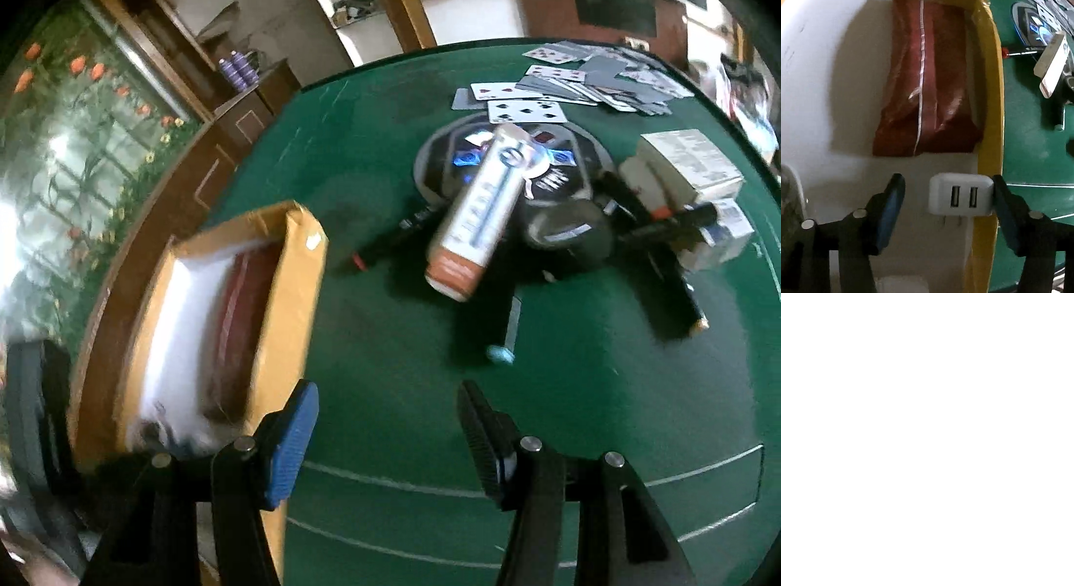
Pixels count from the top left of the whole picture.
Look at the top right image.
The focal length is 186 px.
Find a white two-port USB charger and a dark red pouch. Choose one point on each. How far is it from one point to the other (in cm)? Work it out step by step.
White two-port USB charger: pixel (960, 194), depth ≈ 10.3 cm
Dark red pouch: pixel (927, 82), depth ≈ 13.2 cm
Difference across the image ≈ 7.6 cm
Depth difference = 13.2 − 10.3 = 2.9 cm
Straight-line distance = √(difference across the image² + depth difference²) = √(7.6² + 2.9²) = 8.1 cm
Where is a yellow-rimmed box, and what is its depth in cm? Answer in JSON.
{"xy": [990, 64], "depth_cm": 15.2}
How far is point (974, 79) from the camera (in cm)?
16.5
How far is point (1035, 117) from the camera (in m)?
0.215
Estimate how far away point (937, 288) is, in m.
0.128
